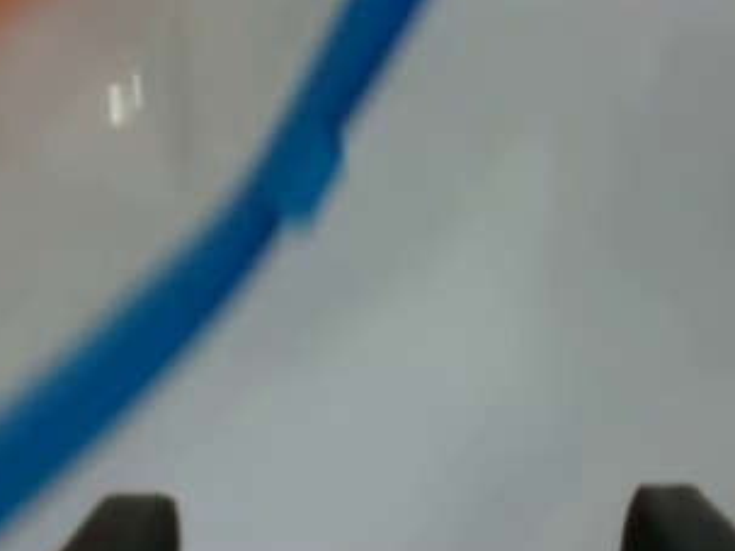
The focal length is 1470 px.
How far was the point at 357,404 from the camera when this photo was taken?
0.874ft

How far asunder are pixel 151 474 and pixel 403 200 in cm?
6.8

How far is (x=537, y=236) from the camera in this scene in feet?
0.903

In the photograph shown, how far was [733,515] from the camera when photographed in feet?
0.857

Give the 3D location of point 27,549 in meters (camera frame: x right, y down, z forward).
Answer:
(-0.059, 0.048, 0.259)

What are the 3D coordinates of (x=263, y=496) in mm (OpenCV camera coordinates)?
(-19, 39, 262)

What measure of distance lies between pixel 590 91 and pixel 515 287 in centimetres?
4.2

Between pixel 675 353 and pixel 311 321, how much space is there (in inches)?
2.63

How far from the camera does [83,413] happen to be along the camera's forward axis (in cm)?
26.5

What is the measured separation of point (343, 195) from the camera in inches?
10.87

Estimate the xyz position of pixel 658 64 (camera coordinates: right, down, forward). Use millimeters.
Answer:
(57, -41, 285)

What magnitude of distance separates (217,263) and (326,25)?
0.052 meters

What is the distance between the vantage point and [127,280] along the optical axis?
27.1 cm

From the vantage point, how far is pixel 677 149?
0.921 ft

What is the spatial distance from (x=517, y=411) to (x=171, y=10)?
101 millimetres

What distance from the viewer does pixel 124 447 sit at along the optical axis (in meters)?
0.264

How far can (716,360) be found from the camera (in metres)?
0.269

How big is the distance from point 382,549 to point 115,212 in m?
0.079
